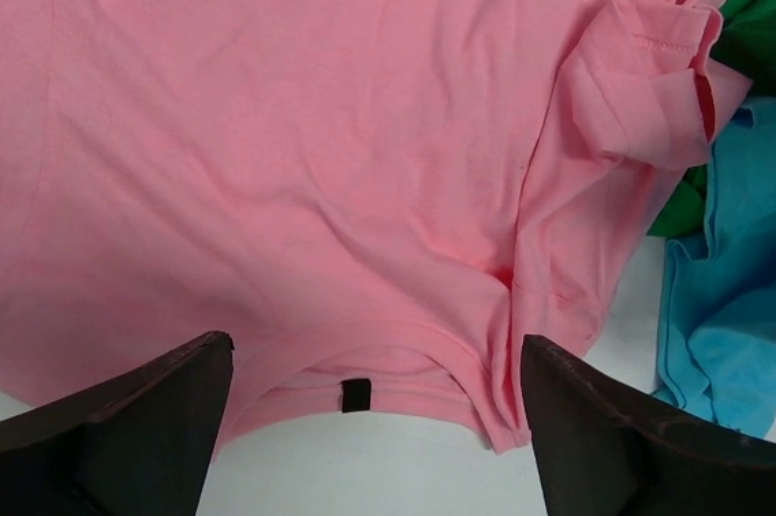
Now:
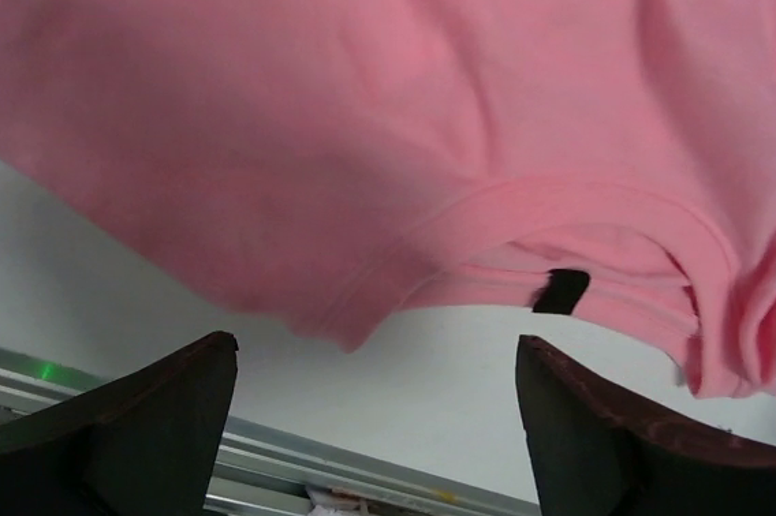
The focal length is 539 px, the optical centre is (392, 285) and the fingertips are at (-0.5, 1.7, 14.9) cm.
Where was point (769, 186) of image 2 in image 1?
[461, 303]
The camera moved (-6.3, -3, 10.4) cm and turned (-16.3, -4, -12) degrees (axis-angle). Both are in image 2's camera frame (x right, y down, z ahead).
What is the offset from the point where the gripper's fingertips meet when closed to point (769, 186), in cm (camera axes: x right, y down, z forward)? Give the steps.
In image 1: (461, 303)
Lens distortion: small
Without the rotation = (461, 303) rotated by (16.3, 4, 12) degrees = (513, 166)
Parallax in x = 513 - 769 = -256 px
Pixels from centre = 513 - 392 = 121 px
Depth = (focal length × move right - pixels from centre × move ahead) / parallax = (539 × (-6.3) - 121 × 10.4) / (-256) = (-3395.7 - 1258.4) / (-256) = -4654.1 / (-256) = 18.2 cm
Right of the camera ≈ 12.9 cm
Down from the camera ≈ -3.4 cm
Offset = (right, down, depth) - fingertips = (12.9, -3.4, 18.2) - (-0.5, 1.7, 14.9) = (13.4, -5.1, 3.3) cm
Between the fingers? no
